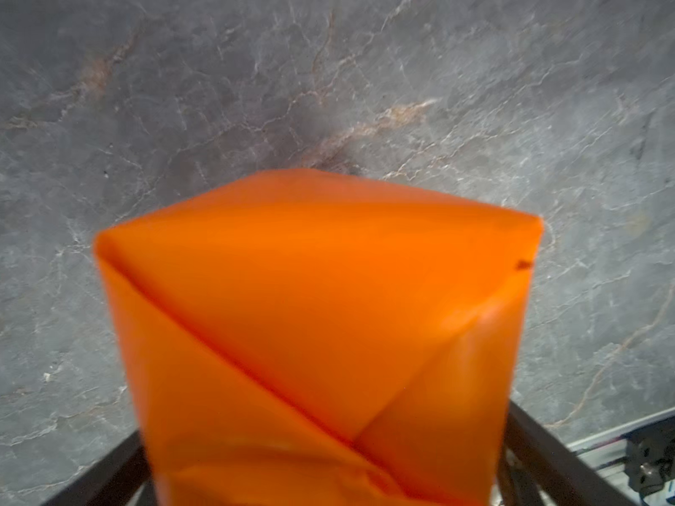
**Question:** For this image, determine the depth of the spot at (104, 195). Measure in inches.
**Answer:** The camera is separated from the spot at (104, 195) by 6.2 inches.

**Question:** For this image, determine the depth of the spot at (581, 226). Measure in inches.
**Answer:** The camera is separated from the spot at (581, 226) by 8.4 inches.

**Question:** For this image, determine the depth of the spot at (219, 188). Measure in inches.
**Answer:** The camera is separated from the spot at (219, 188) by 6.6 inches.

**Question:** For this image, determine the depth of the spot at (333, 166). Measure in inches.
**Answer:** The camera is separated from the spot at (333, 166) by 6.9 inches.

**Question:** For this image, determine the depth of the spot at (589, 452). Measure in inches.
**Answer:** The camera is separated from the spot at (589, 452) by 11.1 inches.

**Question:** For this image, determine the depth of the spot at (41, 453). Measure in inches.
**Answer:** The camera is separated from the spot at (41, 453) by 7.6 inches.

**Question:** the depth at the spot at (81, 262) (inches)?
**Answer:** The camera sees the spot at (81, 262) at a depth of 6.5 inches.

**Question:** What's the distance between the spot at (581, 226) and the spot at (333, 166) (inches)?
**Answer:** In the real scene, the spot at (581, 226) and the spot at (333, 166) are separated by 7.5 inches, point to point.

